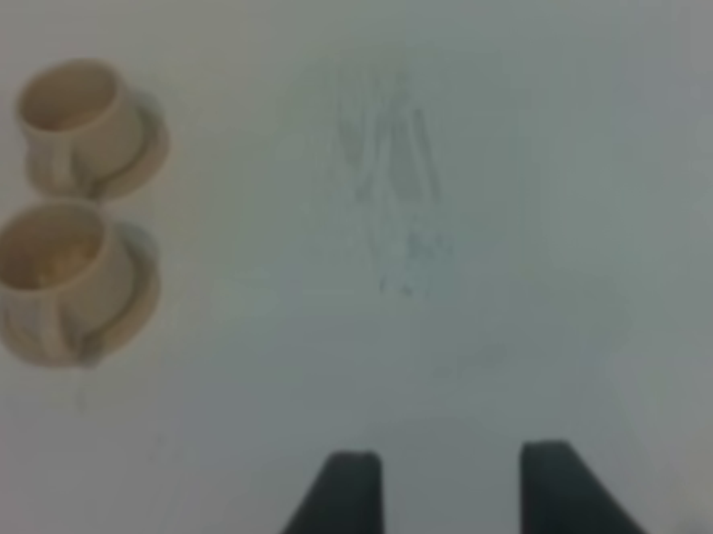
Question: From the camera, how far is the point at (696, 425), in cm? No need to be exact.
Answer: about 38 cm

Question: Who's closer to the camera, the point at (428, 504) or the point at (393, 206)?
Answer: the point at (428, 504)

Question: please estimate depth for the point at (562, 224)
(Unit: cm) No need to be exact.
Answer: about 45 cm

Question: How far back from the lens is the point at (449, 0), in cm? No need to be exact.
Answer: about 57 cm

